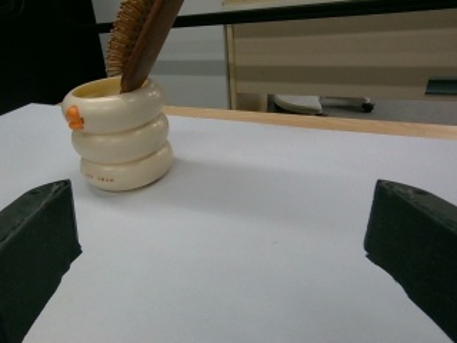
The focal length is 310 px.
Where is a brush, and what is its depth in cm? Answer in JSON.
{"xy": [144, 20], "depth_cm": 25.1}
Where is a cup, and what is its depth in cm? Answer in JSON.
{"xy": [117, 120], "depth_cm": 27.9}
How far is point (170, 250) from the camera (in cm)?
24.1
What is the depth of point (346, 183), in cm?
29.0
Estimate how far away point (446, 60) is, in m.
1.12
